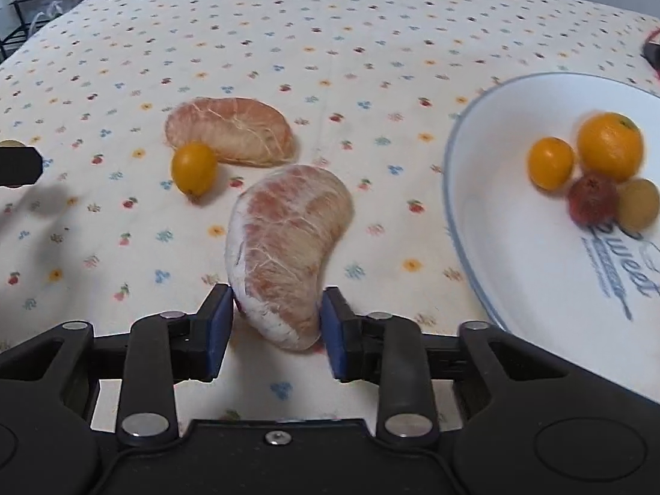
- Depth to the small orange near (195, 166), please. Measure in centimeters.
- Around 21.2 cm
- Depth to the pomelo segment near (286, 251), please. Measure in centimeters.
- Around 15.6 cm
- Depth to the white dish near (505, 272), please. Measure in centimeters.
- Around 16.2 cm
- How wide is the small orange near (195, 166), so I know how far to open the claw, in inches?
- Around 0.9 in
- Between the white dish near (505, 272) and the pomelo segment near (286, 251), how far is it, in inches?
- Around 3.5 in
